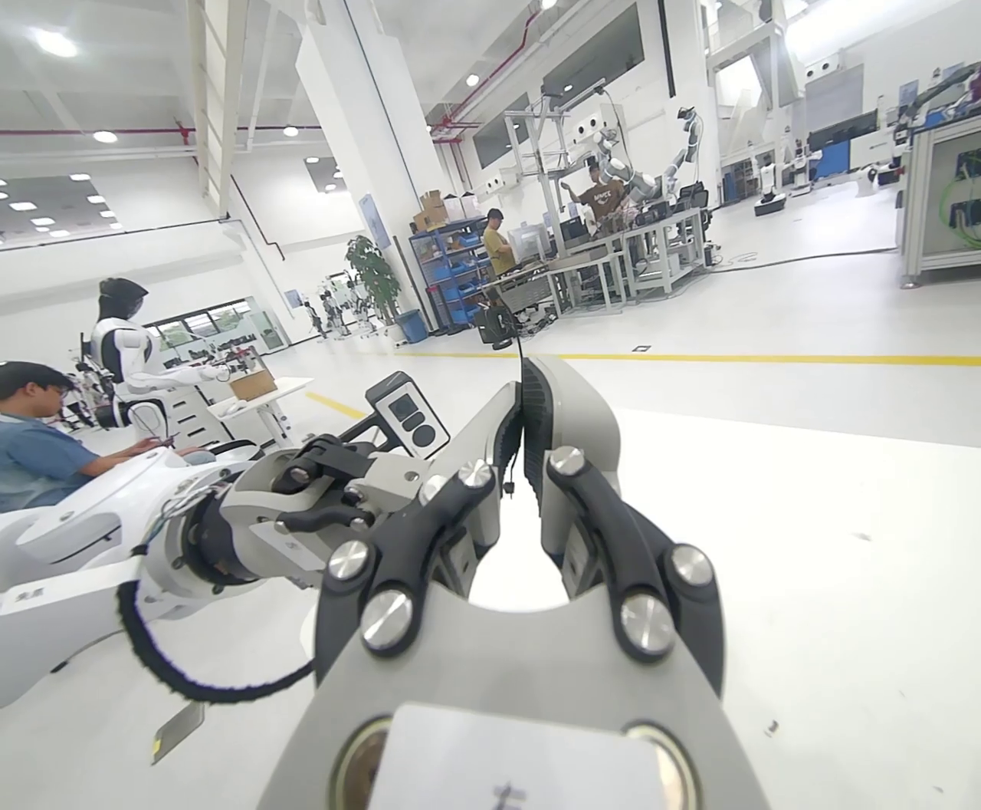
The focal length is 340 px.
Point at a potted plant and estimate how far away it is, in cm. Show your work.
Position in the image: (372, 271)
Endpoints: (353, 238), (397, 313)
Span in pixels = √((397 - 353)² + (313 - 238)²) = 87 px
Physical span ≈ 131.9 cm
Distance from the camera = focal length · physical span / span in pixels = 340 · 131.9 / 87 = 515.5 cm
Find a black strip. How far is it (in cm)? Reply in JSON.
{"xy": [669, 60], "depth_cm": 526.0}
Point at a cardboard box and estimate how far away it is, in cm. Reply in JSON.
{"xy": [250, 386], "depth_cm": 247.8}
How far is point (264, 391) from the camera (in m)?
2.536
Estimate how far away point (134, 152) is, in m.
5.525
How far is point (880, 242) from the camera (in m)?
3.197
